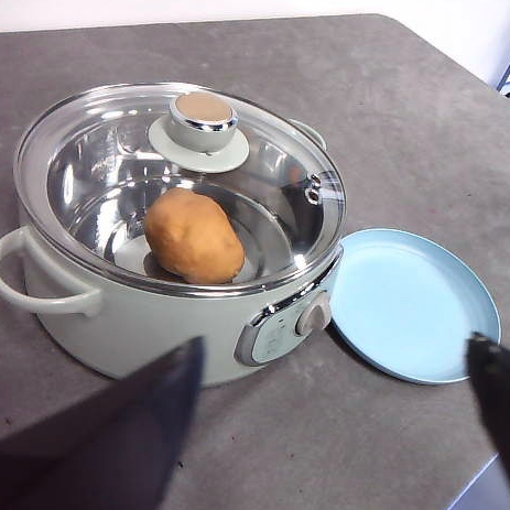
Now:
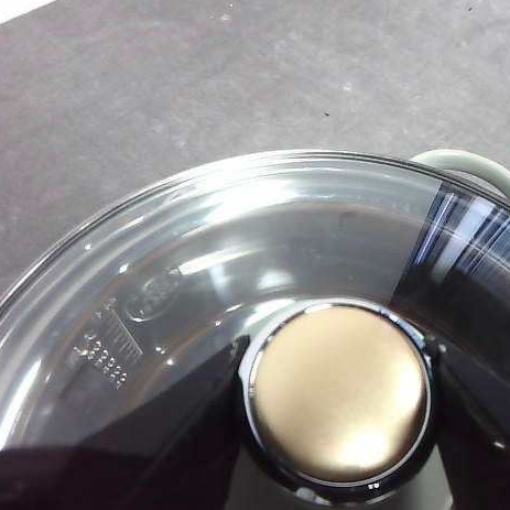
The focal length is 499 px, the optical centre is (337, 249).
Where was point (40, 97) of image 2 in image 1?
[75, 71]
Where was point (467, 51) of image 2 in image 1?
[350, 122]
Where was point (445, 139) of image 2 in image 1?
hidden
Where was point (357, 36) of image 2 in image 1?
[285, 97]
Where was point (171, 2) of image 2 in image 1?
[173, 48]
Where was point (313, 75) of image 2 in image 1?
hidden
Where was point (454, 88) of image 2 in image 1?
[335, 137]
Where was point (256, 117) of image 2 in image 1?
hidden
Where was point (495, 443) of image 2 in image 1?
on the gripper
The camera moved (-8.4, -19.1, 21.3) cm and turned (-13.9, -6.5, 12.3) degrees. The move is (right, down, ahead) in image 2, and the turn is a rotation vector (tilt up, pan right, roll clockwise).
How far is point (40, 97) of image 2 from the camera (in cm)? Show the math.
In image 1: (75, 71)
Lens distortion: small
Without the rotation = (75, 71) rotated by (13.9, 6.5, -12.3) degrees = (74, -4)
Disparity in y = -4 − 97 = -101 px
Pixels from centre = -4 − 249 = -253 px
Depth = (focal length × move down − pixels from centre × move ahead) / disparity = (499 × (-19.1) − (-253) × 21.3) / (-101) = (-9530.9 − (-5388.9)) / (-101) = -4142 / (-101) = 41.0 cm
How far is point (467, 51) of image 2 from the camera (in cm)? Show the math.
In image 1: (350, 122)
Lens distortion: small
Without the rotation = (350, 122) rotated by (13.9, 6.5, -12.3) degrees = (367, -25)
Disparity in x = 367 − 467 = -100 px
Pixels from centre = 367 − 337 = 30 px
Depth = (focal length × move right − pixels from centre × move ahead) / disparity = (499 × (-8.4) − 30 × 21.3) / (-100) = (-4191.6 − 639) / (-100) = -4830.6 / (-100) = 48.3 cm
